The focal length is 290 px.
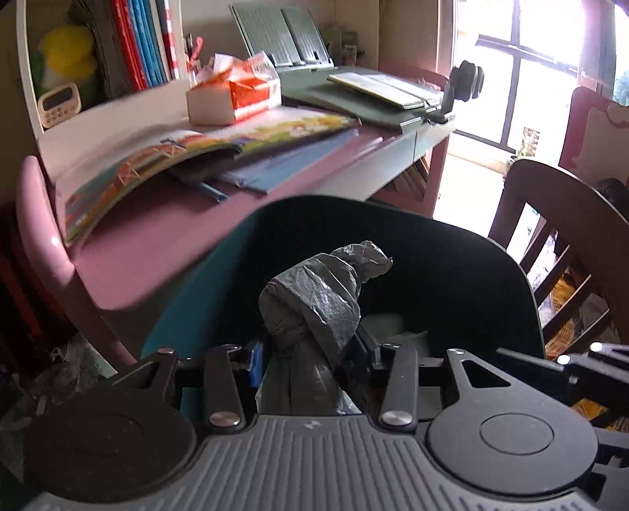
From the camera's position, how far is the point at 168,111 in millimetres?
432

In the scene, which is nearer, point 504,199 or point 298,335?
point 298,335

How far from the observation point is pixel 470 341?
22.7 centimetres

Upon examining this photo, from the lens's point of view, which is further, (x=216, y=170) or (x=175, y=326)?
(x=216, y=170)

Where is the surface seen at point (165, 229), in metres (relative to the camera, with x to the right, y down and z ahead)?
(-0.117, -0.024, 0.216)

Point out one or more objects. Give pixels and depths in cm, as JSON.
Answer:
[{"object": "dark teal trash bin", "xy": [506, 283], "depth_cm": 19.2}, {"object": "knotted grey plastic bag", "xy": [315, 303], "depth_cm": 12.1}]

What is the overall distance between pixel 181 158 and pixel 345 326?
198 millimetres

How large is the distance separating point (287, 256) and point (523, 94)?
8.659 feet

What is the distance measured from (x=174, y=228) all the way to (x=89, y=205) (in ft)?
0.307

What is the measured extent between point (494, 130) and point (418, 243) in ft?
8.501

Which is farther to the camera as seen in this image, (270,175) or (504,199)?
(504,199)

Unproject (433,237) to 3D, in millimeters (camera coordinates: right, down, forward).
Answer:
(103, -19, 234)

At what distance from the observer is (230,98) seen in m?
0.330

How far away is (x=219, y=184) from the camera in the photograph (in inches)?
10.19

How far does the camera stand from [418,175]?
3.678 feet

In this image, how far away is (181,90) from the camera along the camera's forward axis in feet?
1.419

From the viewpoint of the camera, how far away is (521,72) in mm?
1556

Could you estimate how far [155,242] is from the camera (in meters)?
0.205
